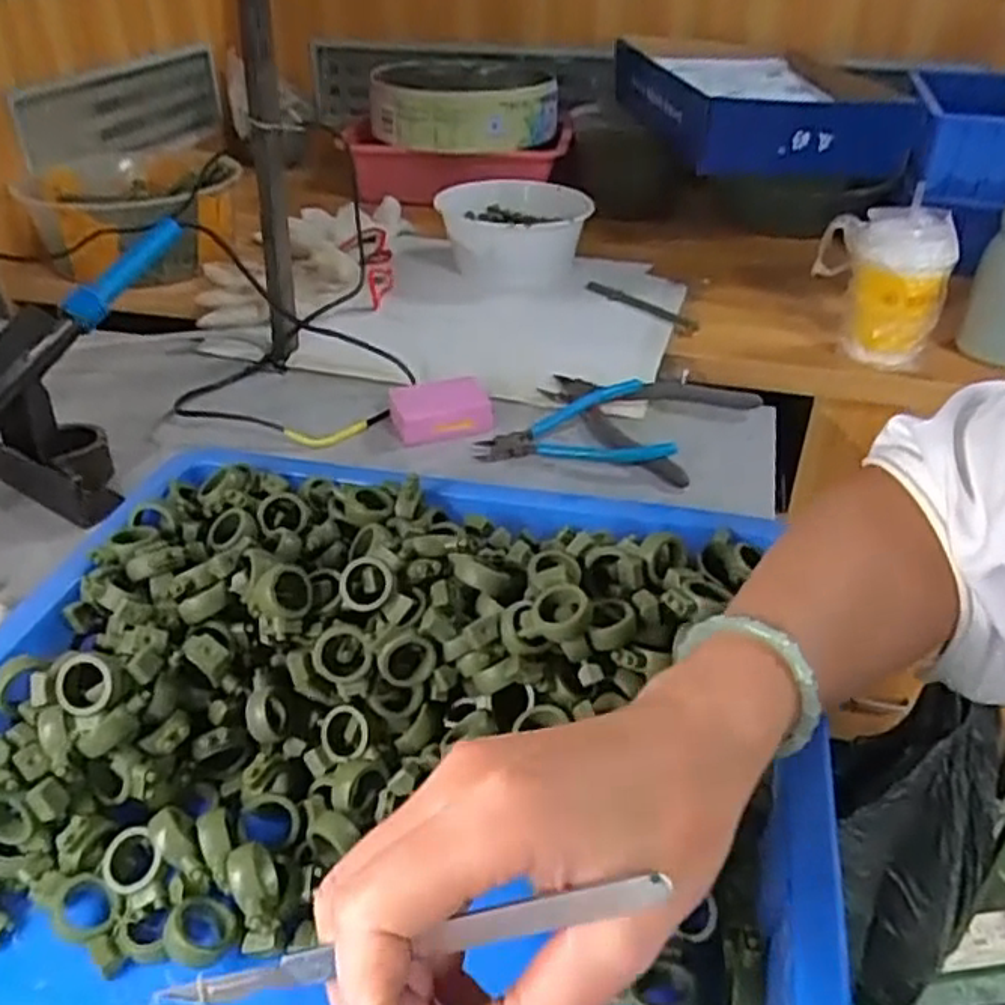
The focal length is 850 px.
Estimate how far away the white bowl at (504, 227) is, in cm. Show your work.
Edges: (435, 209), (595, 209)
Real size parallel to the image plane: about 18.0 cm
Apparent size = 595 - 435 = 160 px
Distance from the camera = focal length * real size / apparent size = 850 * 18.0 / 160 = 95.6 cm
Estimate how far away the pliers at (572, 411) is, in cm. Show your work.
Edges: (477, 456), (676, 446)
Real size parallel to the image plane: about 16.0 cm
Apparent size = sqrt((676 - 477)^2 + (456 - 446)^2) = 199 px
Distance from the camera = focal length * real size / apparent size = 850 * 16.0 / 199 = 68.3 cm
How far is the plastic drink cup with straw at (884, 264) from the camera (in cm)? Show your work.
Edges: (884, 206), (884, 367)
Real size parallel to the image plane: about 14.4 cm
Apparent size = 367 - 206 = 161 px
Distance from the camera = focal length * real size / apparent size = 850 * 14.4 / 161 = 76.0 cm
